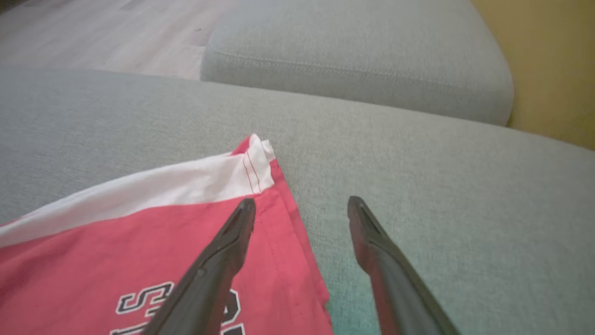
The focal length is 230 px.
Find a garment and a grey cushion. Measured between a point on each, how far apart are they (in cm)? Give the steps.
Garment: at (100, 251), depth ≈ 12.7 cm
Grey cushion: at (406, 54), depth ≈ 35.0 cm
Offset across the image ≈ 37.1 cm
Depth offset = 35.0 - 12.7 = 22.3 cm
Total distance = sqrt(offset across the image^2 + depth offset^2) = sqrt(37.1^2 + 22.3^2) = 43.3 cm
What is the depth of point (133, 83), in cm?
25.8
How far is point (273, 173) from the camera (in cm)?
16.7
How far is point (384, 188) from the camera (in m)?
0.18
